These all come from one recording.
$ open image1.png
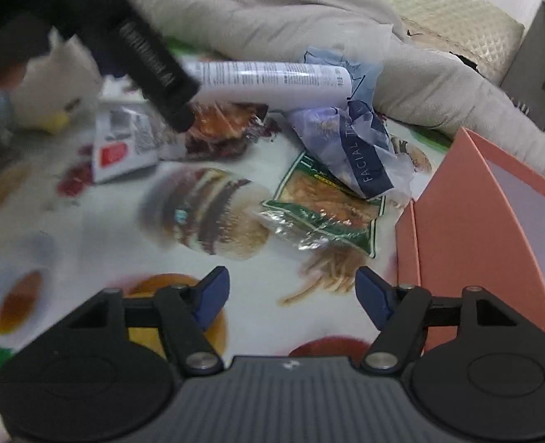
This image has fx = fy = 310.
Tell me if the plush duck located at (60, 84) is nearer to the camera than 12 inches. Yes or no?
yes
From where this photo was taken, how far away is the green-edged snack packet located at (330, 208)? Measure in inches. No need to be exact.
around 9 inches
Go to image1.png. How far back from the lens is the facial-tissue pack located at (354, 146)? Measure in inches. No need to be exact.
around 11 inches
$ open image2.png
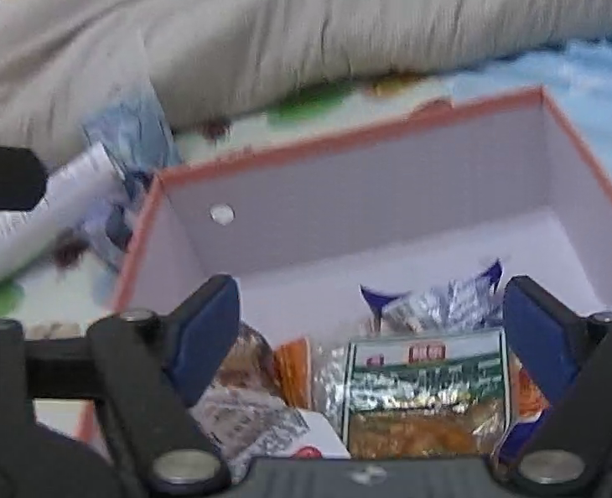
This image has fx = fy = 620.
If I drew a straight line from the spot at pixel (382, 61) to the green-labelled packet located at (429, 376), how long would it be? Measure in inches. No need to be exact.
around 17 inches
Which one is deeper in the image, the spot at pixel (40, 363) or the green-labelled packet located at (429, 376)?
the green-labelled packet located at (429, 376)
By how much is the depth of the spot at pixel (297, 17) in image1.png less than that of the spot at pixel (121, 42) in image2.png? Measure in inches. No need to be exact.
12 inches
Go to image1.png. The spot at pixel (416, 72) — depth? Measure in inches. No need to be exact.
around 17 inches
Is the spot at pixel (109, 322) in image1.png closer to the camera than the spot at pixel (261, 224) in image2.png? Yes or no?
yes
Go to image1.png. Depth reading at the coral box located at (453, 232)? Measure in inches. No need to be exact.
around 7 inches
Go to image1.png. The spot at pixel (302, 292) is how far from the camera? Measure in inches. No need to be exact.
around 8 inches
